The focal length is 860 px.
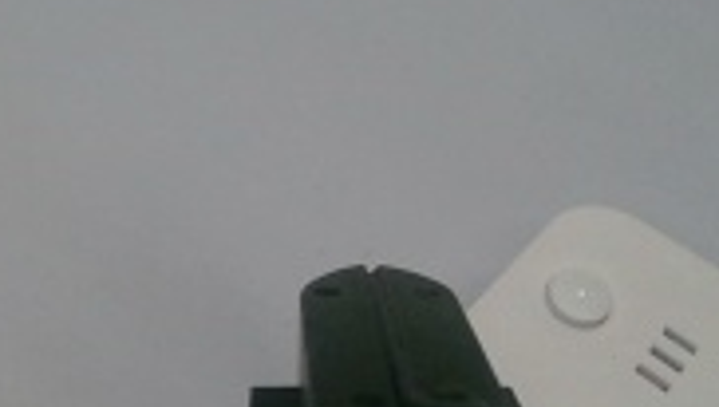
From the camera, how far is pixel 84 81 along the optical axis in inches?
9.95

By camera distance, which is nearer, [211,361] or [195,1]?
[211,361]

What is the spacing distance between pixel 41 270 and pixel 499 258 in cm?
11.9

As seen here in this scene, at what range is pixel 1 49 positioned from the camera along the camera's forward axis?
0.256m

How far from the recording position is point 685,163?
26.9 cm

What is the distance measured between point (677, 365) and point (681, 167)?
0.100 metres

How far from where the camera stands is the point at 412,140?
0.257 m

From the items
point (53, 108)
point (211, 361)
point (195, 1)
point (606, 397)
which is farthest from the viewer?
point (195, 1)

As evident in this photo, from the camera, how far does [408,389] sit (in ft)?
0.258

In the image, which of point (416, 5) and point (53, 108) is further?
point (416, 5)

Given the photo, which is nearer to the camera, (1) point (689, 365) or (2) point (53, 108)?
(1) point (689, 365)

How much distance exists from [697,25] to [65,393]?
9.65 inches

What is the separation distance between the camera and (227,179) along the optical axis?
23.6cm

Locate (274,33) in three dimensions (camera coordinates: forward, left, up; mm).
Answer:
(279, 28, 54)

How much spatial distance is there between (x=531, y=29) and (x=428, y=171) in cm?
7.8

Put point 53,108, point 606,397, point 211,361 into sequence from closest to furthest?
point 606,397, point 211,361, point 53,108

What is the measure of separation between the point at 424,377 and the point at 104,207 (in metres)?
0.161

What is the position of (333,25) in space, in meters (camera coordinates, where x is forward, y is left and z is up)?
(0.286, 0.009, 0.057)

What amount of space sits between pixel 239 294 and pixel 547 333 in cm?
7.6

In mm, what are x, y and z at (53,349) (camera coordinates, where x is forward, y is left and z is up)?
(194, 72, -34)

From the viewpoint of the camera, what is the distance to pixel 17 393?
7.30 inches

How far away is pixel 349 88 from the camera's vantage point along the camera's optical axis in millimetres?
267

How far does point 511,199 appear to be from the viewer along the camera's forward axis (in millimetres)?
249
